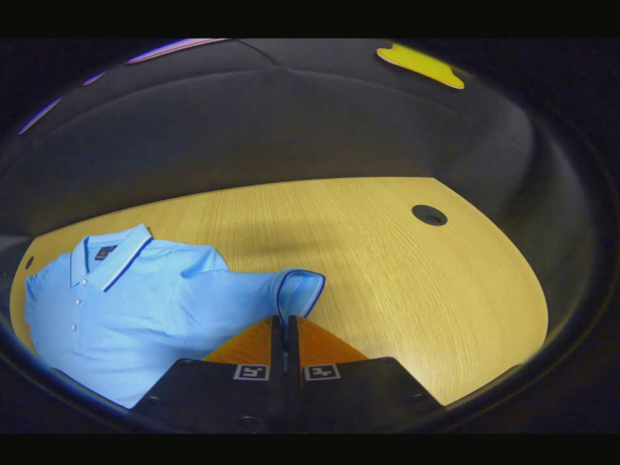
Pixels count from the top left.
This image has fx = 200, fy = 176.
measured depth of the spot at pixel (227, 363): 2.6 in.
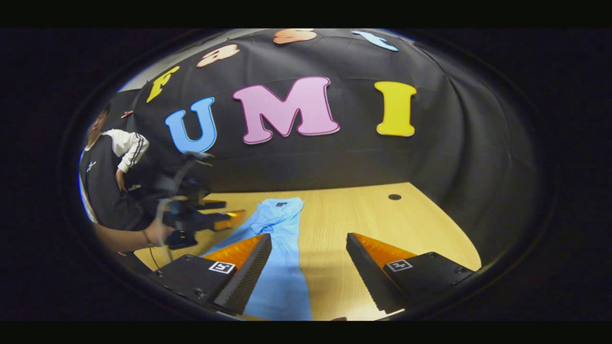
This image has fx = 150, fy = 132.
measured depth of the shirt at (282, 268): 11.2 in.
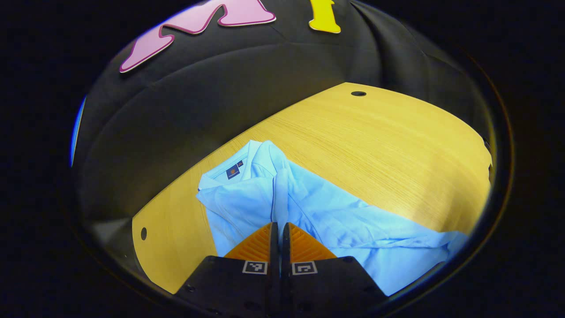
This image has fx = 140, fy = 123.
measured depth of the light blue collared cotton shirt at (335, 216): 5.9 in.
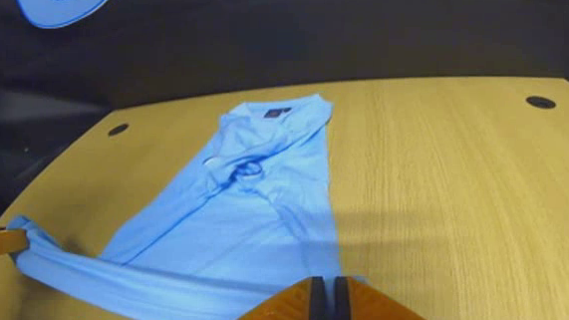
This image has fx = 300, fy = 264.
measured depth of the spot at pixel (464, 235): 9.2 in.
